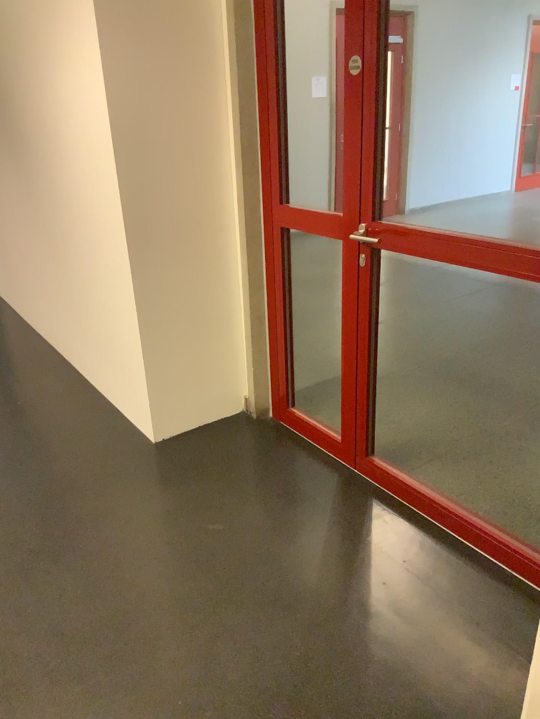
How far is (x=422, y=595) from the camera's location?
1940 millimetres

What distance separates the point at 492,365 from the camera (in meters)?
3.58

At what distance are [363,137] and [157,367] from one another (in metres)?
1.37

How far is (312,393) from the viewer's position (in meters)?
3.35

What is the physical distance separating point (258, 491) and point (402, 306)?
2494 mm

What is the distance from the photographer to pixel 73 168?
2.85m

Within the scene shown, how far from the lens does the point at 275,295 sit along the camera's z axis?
2.77 m

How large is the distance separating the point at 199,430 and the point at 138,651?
1.33 metres

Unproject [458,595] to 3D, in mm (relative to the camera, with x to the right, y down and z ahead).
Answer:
(612, 788, 1932)

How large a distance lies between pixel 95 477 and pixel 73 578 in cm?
63

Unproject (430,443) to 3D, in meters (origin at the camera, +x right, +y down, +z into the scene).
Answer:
(0.76, 0.43, 2.80)

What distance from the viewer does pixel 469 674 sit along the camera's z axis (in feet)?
5.49

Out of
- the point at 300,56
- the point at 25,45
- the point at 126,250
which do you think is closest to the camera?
the point at 126,250

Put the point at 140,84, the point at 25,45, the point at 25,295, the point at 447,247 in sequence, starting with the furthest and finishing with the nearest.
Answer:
the point at 25,295 → the point at 25,45 → the point at 140,84 → the point at 447,247

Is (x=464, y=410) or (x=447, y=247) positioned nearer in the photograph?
(x=447, y=247)

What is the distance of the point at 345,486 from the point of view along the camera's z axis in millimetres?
2520

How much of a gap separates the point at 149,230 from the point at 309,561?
4.89 ft

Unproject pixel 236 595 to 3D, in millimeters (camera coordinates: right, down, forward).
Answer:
(-107, 805, 1972)

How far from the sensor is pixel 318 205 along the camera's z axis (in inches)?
119

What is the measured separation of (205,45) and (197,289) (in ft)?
3.37

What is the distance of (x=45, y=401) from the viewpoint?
3.38 metres

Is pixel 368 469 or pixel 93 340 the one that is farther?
pixel 93 340

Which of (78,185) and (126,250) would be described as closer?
(126,250)
